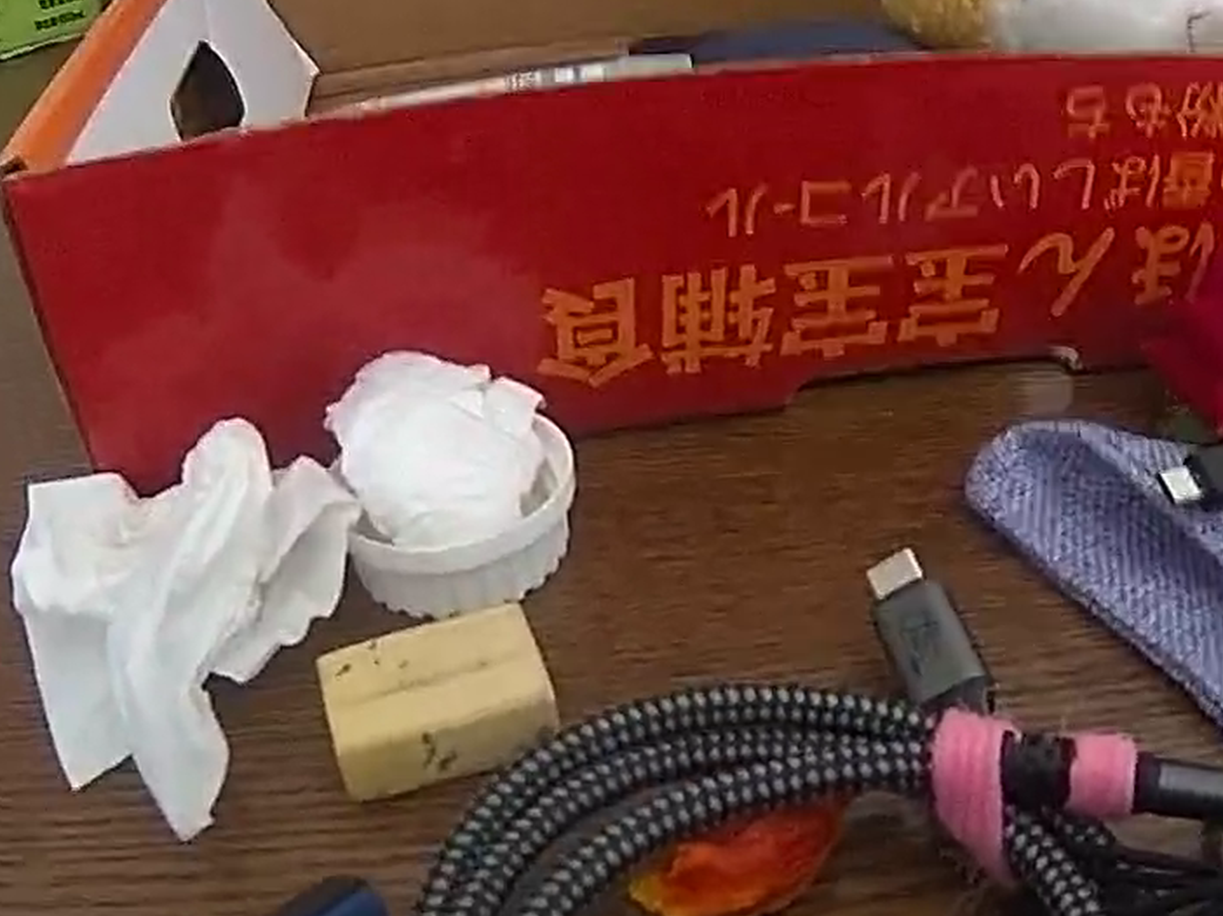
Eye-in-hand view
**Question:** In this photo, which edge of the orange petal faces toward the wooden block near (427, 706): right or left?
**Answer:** Left

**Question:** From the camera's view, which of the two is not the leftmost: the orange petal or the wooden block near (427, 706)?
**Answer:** The orange petal

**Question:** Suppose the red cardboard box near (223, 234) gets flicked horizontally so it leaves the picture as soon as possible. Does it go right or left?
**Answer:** Left

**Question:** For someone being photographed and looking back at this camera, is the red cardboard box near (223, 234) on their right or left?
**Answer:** Right

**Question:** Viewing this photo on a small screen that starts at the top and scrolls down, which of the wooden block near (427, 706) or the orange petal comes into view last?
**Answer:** The orange petal

